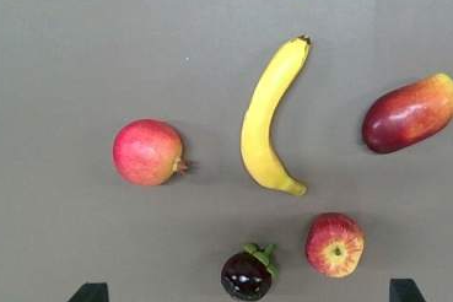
Down or up: in the picture, where is the apple compared with the banana? Answer: down
Is a finger opening of 8.1 cm too small for the apple? Answer: nope
